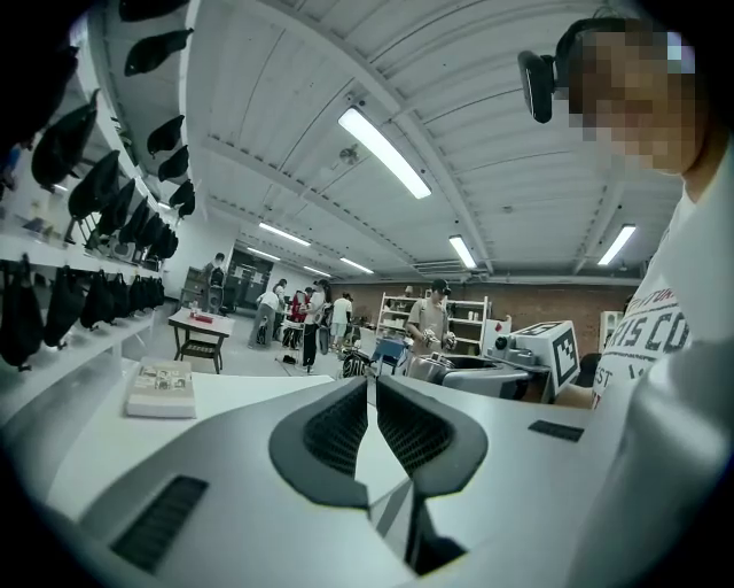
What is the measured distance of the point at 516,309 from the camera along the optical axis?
320.1 centimetres

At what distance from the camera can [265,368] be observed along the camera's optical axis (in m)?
2.286

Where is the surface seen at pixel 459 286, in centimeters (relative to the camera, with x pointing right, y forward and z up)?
(233.5, 414.8, 14.6)

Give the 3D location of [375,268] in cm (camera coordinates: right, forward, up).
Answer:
(21.7, 507.7, 71.3)

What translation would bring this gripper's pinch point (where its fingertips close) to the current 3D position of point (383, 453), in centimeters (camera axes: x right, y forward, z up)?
(3.0, 22.5, -34.3)

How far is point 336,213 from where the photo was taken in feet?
9.348

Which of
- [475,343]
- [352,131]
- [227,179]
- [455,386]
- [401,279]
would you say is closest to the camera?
[455,386]

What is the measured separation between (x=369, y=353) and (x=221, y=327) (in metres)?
2.364

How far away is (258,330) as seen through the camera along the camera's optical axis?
3.112 metres

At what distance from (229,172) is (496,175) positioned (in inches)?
153.04

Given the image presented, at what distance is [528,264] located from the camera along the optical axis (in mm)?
3092

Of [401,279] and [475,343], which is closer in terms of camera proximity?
[475,343]

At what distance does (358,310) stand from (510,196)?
4.754m

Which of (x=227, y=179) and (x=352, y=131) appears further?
(x=227, y=179)

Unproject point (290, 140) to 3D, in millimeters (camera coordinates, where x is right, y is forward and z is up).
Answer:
(-925, 1575, 1812)

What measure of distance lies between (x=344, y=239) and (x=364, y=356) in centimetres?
278.7

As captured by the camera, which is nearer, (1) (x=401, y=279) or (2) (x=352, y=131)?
(2) (x=352, y=131)

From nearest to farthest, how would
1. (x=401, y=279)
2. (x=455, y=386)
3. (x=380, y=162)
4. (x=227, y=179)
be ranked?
(x=455, y=386)
(x=380, y=162)
(x=227, y=179)
(x=401, y=279)

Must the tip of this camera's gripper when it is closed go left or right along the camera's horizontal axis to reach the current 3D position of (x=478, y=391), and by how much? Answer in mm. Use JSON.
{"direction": "right", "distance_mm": 84}

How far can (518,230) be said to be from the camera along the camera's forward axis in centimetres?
222.8

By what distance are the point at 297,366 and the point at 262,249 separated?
381.2 cm

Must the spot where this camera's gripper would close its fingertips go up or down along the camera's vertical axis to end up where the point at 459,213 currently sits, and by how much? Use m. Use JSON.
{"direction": "up", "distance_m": 1.112}

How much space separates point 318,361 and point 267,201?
335.7cm

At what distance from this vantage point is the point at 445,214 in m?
2.470

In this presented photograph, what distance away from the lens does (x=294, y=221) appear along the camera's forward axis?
3.643 meters

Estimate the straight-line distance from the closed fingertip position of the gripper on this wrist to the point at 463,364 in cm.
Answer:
14.8

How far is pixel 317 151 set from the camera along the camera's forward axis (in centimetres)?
173.1
